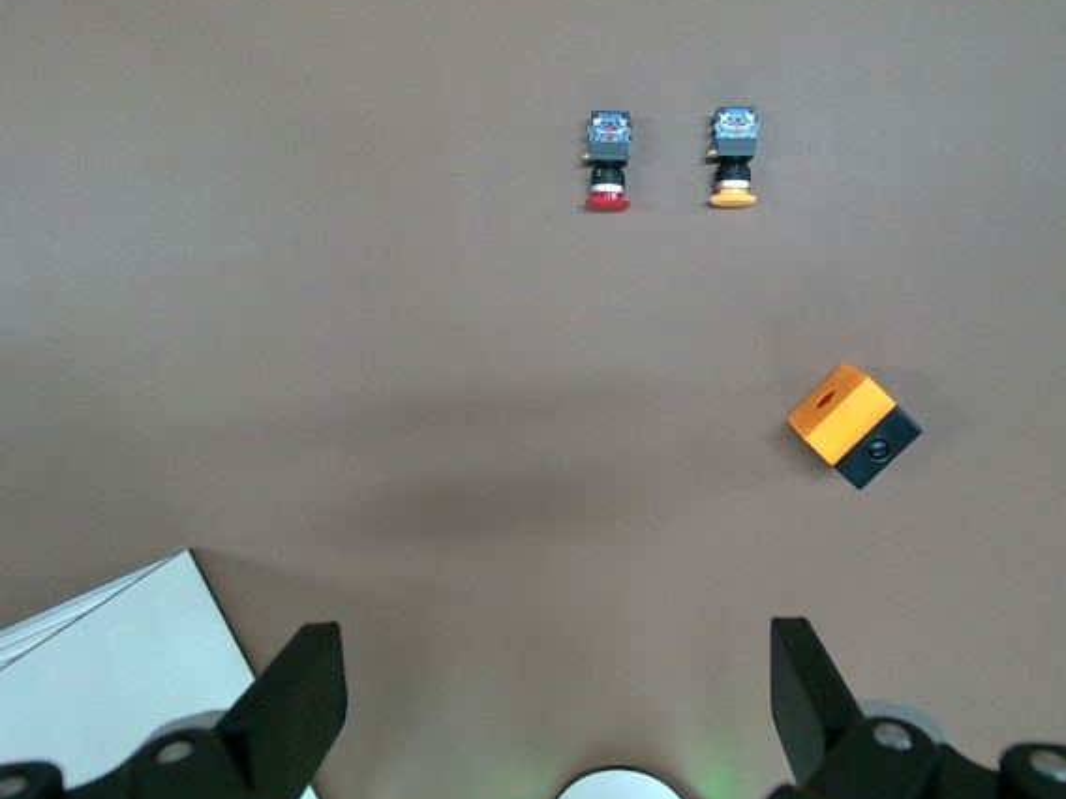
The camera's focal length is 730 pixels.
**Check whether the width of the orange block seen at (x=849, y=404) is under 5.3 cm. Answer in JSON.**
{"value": false}

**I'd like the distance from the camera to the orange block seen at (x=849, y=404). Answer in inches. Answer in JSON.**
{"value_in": 22.9}

